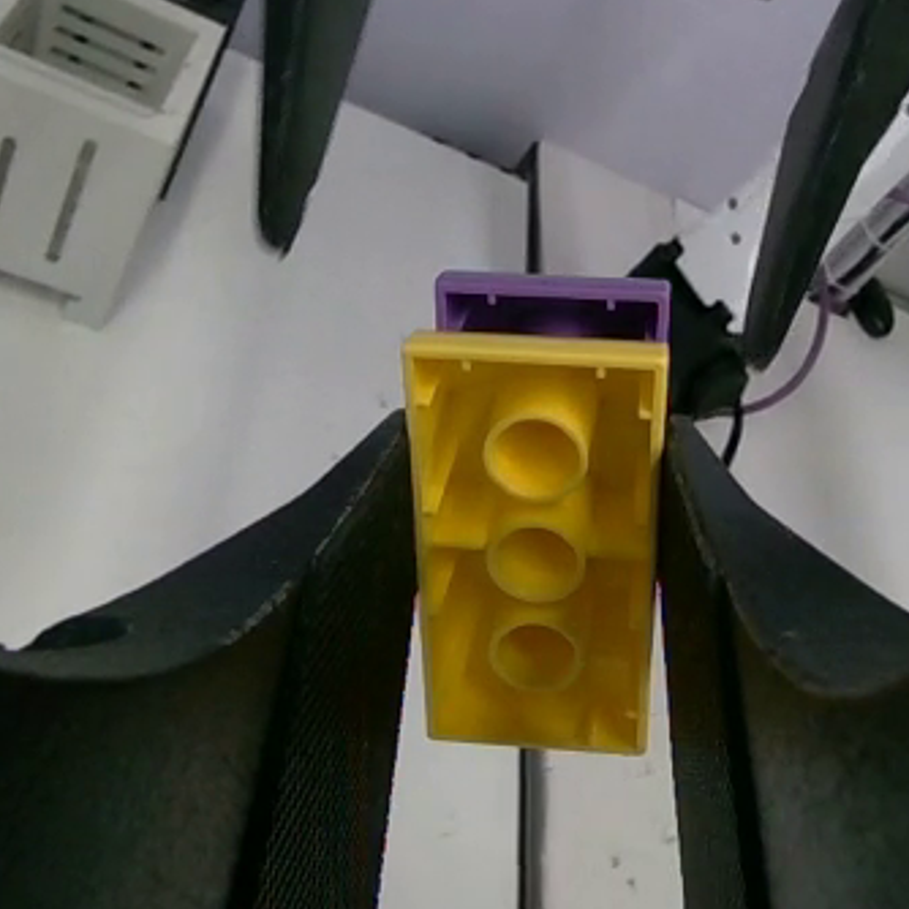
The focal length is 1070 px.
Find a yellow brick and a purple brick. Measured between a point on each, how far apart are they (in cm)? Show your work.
Yellow brick: at (534, 428), depth: about 13.6 cm
Purple brick: at (472, 300), depth: about 14.6 cm
Gap in the image plane: about 1.9 cm
Depth gap = 14.6 - 13.6 = 1.0 cm
Straight-line distance = sqrt(gap in the image plane^2 + depth gap^2) = sqrt(1.9^2 + 1.0^2) = 2.1 cm
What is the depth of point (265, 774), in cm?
7.4
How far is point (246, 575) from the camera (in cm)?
8.9
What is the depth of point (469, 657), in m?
0.145
